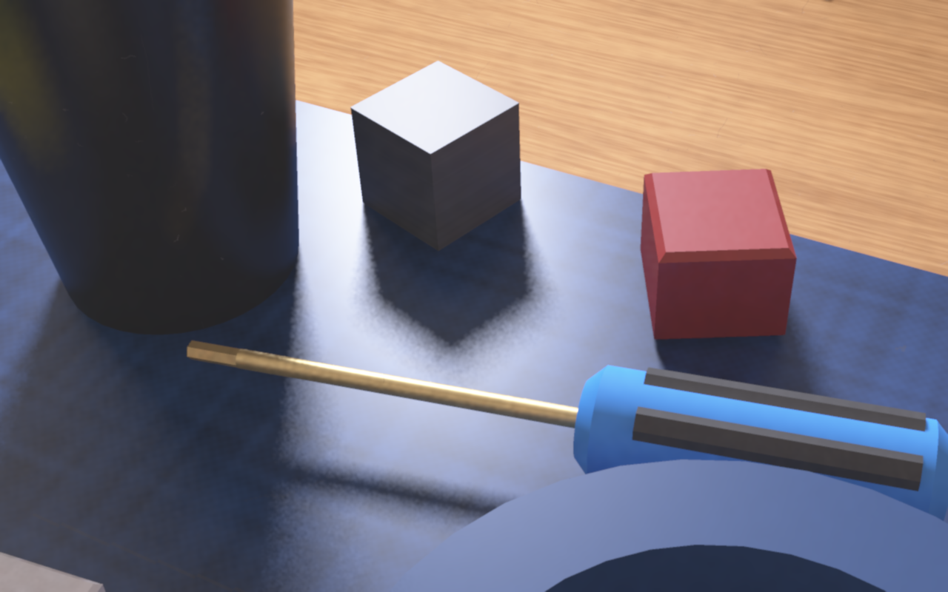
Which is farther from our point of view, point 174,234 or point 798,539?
point 174,234

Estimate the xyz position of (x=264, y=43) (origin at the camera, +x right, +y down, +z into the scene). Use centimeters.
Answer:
(-3.7, -4.4, 23.0)

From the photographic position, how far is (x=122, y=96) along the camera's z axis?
0.217 meters

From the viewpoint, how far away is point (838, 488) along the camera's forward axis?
0.633ft

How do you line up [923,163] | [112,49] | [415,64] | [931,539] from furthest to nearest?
[415,64] > [923,163] > [112,49] > [931,539]

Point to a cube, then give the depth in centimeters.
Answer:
[438, 153], 26.2 centimeters

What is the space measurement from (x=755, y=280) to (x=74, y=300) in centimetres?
13.6

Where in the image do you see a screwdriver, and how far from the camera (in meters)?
[686,422], 0.209 meters

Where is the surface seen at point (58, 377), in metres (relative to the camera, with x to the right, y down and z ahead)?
(-0.080, 0.016, 0.253)

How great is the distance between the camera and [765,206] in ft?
0.814

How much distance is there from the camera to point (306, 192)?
0.968 ft

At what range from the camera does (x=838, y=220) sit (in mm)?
1301

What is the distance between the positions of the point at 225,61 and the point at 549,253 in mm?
84

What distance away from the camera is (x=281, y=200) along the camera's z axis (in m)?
0.257

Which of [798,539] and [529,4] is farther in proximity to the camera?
[529,4]

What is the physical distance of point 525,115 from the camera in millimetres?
1468

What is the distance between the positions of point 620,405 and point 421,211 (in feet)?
0.257

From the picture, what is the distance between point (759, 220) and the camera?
24.5 centimetres
